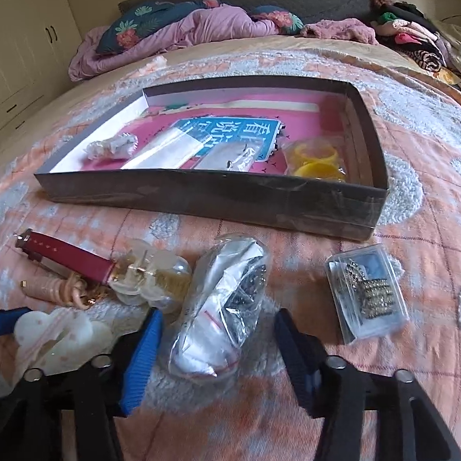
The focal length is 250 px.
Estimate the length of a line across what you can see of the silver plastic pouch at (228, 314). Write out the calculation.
Actual span ≈ 3.5 cm
Endpoints: (187, 295), (255, 326)
Span in the image = √((255 - 187)² + (326 - 295)²) = 75 px
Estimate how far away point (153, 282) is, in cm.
12.7
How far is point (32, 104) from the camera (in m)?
1.512
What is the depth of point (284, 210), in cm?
13.5
